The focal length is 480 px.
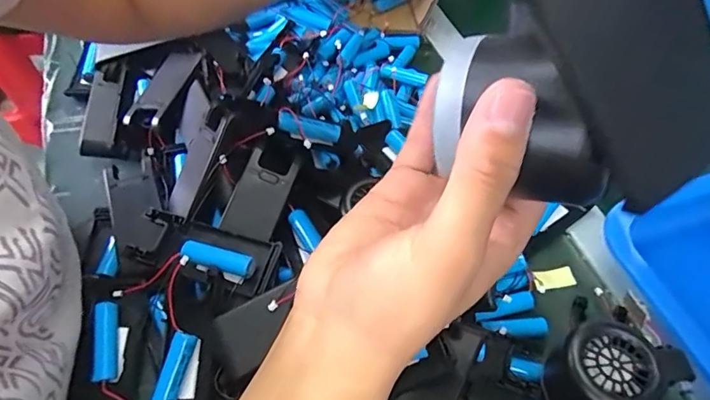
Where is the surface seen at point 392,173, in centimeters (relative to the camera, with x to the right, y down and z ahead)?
(1.7, -1.2, 21.7)

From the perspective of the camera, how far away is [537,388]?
1.046 feet

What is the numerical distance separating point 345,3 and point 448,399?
442 millimetres

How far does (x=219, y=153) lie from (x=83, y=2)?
12.7cm

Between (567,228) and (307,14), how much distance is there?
0.34m

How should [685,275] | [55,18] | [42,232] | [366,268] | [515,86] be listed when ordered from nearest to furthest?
[515,86]
[366,268]
[42,232]
[55,18]
[685,275]

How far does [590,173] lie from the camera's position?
0.15m

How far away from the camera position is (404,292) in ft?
0.51

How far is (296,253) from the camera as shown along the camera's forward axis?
345 mm

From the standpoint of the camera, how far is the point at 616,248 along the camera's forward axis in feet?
1.22

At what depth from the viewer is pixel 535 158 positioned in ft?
0.54

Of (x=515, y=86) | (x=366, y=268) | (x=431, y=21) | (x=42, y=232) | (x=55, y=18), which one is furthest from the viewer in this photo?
(x=431, y=21)

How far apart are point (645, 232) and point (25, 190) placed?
435 millimetres

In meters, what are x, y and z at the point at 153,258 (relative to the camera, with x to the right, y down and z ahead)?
(-0.135, 0.039, 0.324)

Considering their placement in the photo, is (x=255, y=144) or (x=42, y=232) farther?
(x=255, y=144)

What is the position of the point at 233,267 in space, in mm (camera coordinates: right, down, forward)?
(-78, 43, 307)

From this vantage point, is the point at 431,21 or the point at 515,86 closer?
the point at 515,86

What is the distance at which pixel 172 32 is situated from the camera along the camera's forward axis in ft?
1.02

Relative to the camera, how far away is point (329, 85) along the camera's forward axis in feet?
1.53

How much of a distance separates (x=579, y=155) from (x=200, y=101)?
0.35 meters

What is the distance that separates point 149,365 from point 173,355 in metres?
0.05

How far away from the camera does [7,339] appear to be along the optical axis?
24.1 centimetres

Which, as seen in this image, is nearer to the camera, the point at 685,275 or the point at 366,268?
the point at 366,268
